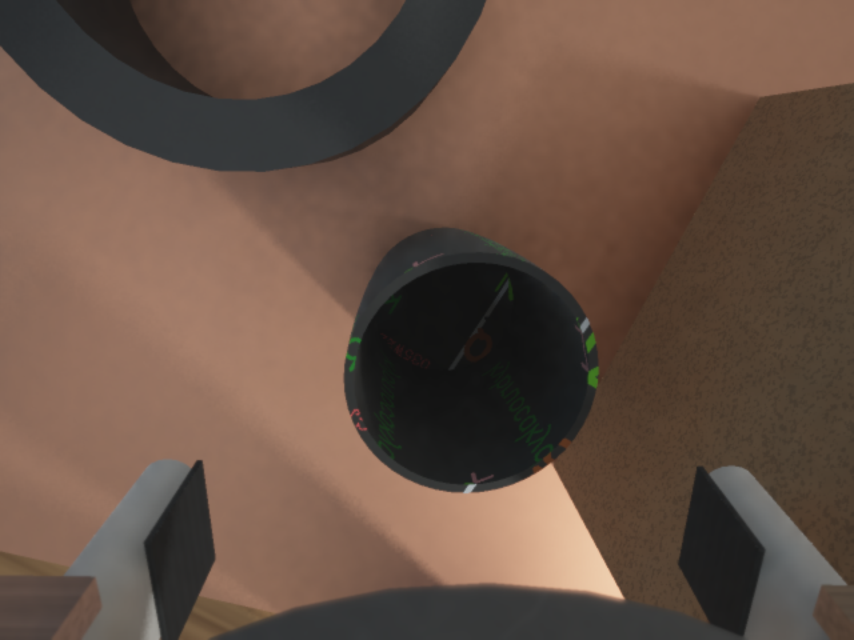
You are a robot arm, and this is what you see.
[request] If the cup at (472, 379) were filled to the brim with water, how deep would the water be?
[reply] 2.4 inches
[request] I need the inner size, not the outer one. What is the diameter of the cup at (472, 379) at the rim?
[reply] 1.8 inches
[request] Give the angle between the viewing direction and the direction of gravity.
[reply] 16 degrees
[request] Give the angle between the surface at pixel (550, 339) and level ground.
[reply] 88 degrees
